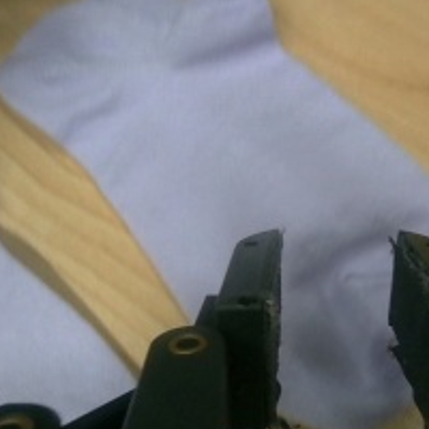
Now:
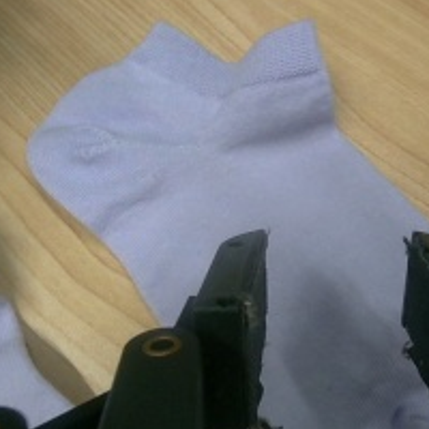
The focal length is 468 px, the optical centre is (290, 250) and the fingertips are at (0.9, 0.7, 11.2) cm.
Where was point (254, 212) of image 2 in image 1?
[212, 123]
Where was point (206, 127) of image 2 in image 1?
[158, 47]
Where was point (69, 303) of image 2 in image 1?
[35, 204]
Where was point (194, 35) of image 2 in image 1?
out of view
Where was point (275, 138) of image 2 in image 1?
[222, 55]
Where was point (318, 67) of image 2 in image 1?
out of view
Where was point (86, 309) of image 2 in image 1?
[52, 209]
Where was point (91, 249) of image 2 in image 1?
[53, 156]
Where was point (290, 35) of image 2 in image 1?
out of view
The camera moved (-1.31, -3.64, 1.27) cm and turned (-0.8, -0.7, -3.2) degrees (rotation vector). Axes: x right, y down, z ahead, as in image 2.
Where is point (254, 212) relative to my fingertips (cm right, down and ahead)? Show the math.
Match in image 1: (212, 123)
Lens distortion: small
With the camera's turn undone = (212, 123) rotated by (0.8, 0.7, 3.2) degrees = (225, 112)
Parallax in y = 112 - 212 = -100 px
Pixels from centre = 112 - 250 = -138 px
Depth = (focal length * move down - pixels from centre * move ahead) / parallax = (468 * (-3.64) - (-138) * 1.27) / (-100) = (-1703.52 - (-175.26)) / (-100) = -1528.26 / (-100) = 15.3 cm
Right of the camera = (x - centre x) * depth / focal length = (254 - 290) * 15.3 / 468 = -1.2 cm
Down from the camera = (y - centre y) * depth / focal length = (212 - 250) * 15.3 / 468 = -1.2 cm
From the fingertips = (right, down, depth) - fingertips = (-1.2, -1.2, 15.3) - (0.9, 0.7, 11.2) = (-2.1, -1.9, 4.1) cm
Between the fingers? no
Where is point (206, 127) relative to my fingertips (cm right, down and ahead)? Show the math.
Match in image 1: (158, 47)
Lens distortion: small
With the camera's turn undone = (158, 47) rotated by (0.8, 0.7, 3.2) degrees = (175, 33)
Parallax in y = 33 - 127 = -94 px
Pixels from centre = 33 - 250 = -217 px
Depth = (focal length * move down - pixels from centre * move ahead) / parallax = (468 * (-3.64) - (-217) * 1.27) / (-94) = (-1703.52 - (-275.59)) / (-94) = -1427.93 / (-94) = 15.2 cm
Right of the camera = (x - centre x) * depth / focal length = (206 - 290) * 15.2 / 468 = -2.7 cm
Down from the camera = (y - centre y) * depth / focal length = (127 - 250) * 15.2 / 468 = -4.0 cm
From the fingertips = (right, down, depth) - fingertips = (-2.7, -4.0, 15.2) - (0.9, 0.7, 11.2) = (-3.6, -4.7, 4.0) cm
Between the fingers? no
